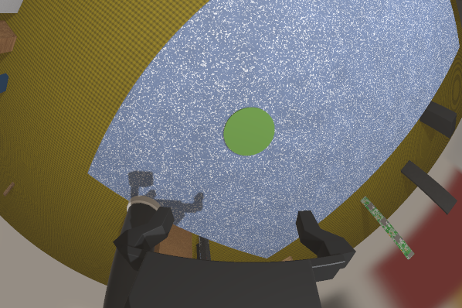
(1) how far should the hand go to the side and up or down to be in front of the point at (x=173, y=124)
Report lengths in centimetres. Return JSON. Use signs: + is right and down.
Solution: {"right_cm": -12.6, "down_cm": -0.8}
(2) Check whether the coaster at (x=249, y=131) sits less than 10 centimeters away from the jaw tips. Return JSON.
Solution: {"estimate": false}
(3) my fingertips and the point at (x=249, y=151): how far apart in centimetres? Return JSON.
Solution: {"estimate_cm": 25.4}
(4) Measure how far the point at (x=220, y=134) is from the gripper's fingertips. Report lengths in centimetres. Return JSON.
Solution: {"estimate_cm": 23.9}
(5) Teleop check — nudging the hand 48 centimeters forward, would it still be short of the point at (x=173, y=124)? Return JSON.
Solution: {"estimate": false}
